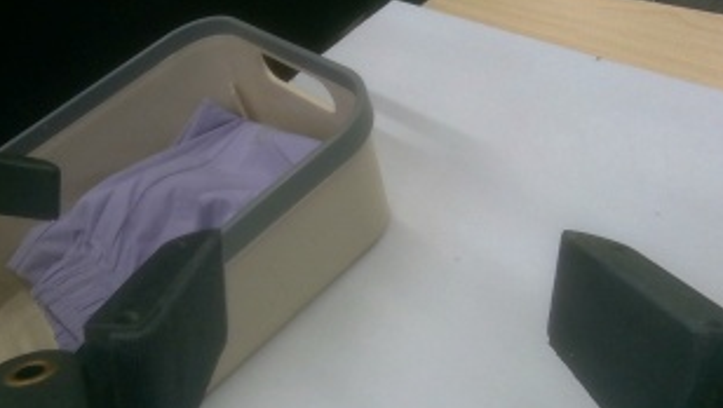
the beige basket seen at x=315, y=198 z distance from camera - 24.0 centimeters.
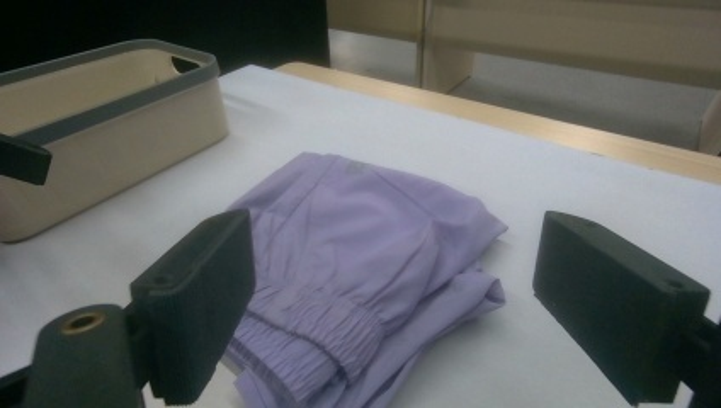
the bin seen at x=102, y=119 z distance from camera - 32.8 centimeters.
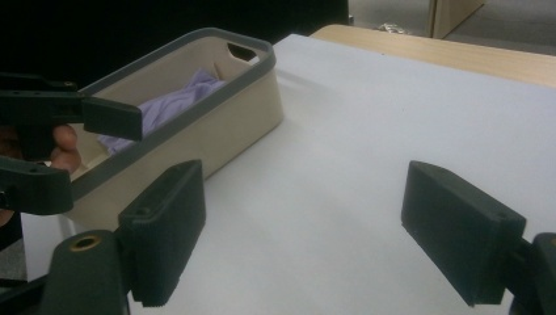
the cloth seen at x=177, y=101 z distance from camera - 39.2 centimeters.
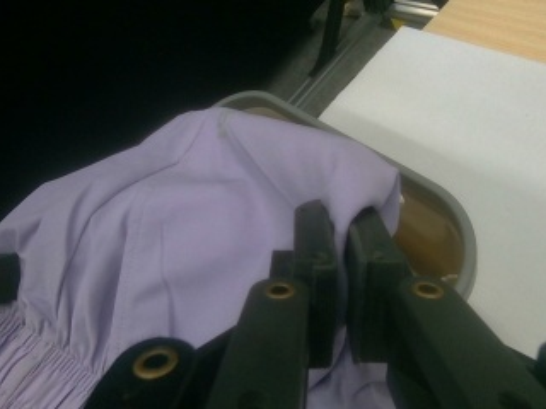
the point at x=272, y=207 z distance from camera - 16.3 centimeters.
